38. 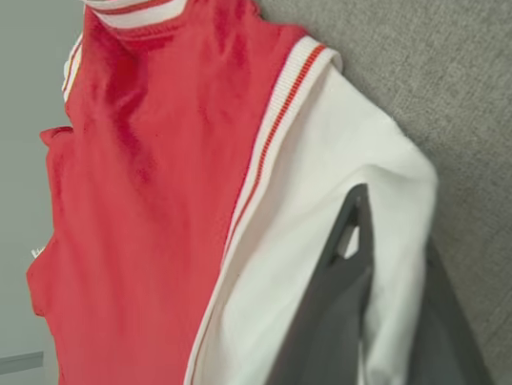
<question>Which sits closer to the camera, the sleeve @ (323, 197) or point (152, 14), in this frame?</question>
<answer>The sleeve @ (323, 197).</answer>
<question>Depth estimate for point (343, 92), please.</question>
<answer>5.0 in.</answer>
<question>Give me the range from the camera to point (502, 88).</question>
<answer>3.6 in.</answer>
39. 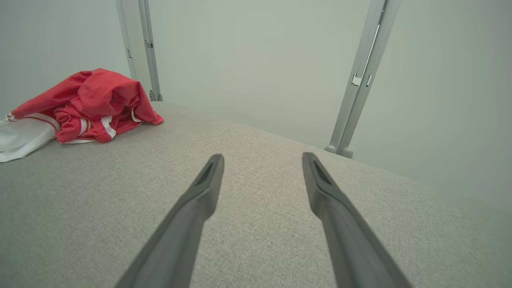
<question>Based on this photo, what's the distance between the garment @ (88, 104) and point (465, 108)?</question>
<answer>34.0 in.</answer>
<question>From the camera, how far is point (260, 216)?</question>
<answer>9.8 in.</answer>
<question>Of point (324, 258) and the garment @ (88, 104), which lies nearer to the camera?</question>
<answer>Point (324, 258).</answer>
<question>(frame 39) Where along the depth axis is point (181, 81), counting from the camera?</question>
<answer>36.7 in.</answer>
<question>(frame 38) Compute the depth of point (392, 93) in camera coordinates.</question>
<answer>4.6 in.</answer>
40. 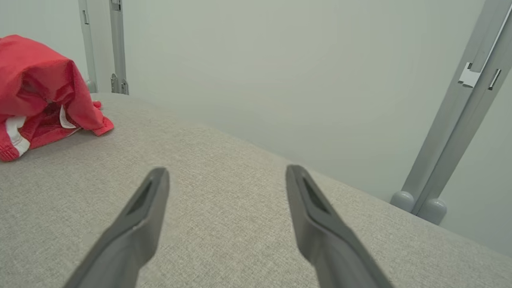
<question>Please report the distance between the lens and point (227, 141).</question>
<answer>16.6 in.</answer>
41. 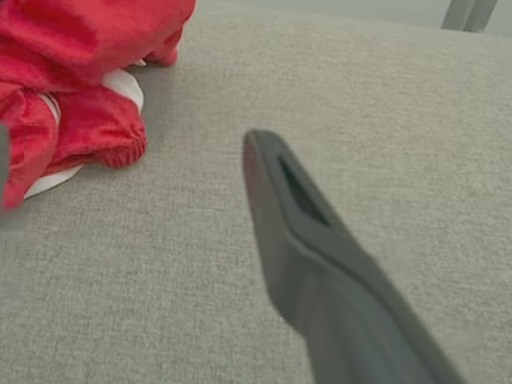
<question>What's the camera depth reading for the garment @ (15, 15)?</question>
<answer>9.2 in.</answer>
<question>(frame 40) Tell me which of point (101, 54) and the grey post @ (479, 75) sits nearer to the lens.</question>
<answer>The grey post @ (479, 75).</answer>
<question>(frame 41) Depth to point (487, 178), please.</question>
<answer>13.3 in.</answer>
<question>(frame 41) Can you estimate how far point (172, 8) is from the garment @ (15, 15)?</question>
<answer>2.7 in.</answer>
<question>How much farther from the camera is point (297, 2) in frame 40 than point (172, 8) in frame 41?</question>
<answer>14.2 in.</answer>
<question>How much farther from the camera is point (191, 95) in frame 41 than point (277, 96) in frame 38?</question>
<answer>8.0 in.</answer>
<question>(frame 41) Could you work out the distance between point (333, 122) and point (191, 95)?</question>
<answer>3.2 in.</answer>
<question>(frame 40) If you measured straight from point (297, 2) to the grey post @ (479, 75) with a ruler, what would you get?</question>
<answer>13.3 in.</answer>
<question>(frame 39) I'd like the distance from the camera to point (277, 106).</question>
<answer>29.5 in.</answer>
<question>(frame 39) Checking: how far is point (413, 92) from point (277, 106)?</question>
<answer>16.2 in.</answer>
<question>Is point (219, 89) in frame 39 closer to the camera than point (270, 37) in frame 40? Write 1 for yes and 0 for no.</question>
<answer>0</answer>
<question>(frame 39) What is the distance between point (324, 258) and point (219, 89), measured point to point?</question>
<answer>30.2 in.</answer>
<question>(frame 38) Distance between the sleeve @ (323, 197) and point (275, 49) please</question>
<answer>2.0 in.</answer>
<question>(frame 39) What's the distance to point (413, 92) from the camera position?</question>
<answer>21.4 in.</answer>
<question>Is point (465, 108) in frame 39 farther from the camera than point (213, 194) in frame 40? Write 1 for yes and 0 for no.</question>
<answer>1</answer>
